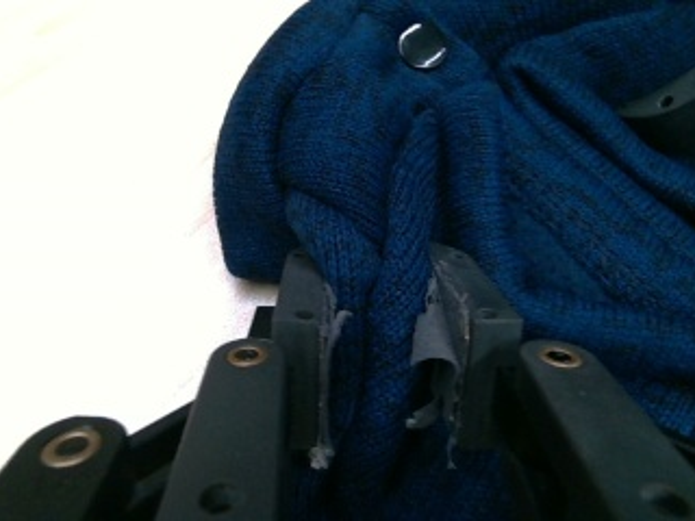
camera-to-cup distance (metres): not visible
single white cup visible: false
